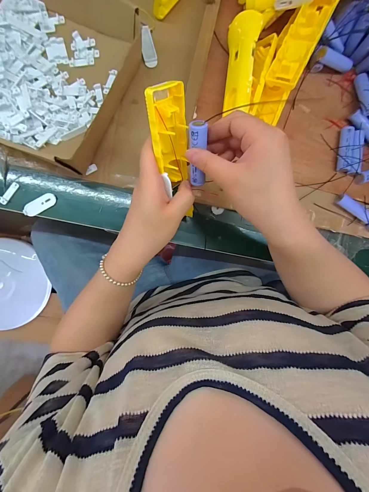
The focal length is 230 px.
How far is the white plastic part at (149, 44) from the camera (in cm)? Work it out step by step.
Opposite edges: (142, 25), (152, 68)
True size ≈ 6.8 cm
Apparent size = √((152 - 142)² + (68 - 25)²) = 44 px
Depth = focal length × true size / apparent size = 230 × 6.8 / 44 = 35.5 cm
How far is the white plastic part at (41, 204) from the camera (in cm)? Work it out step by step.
Opposite edges: (23, 214), (55, 196)
True size ≈ 5.6 cm
Apparent size = √((55 - 23)² + (214 - 196)²) = 37 px
Depth = focal length × true size / apparent size = 230 × 5.6 / 37 = 34.8 cm
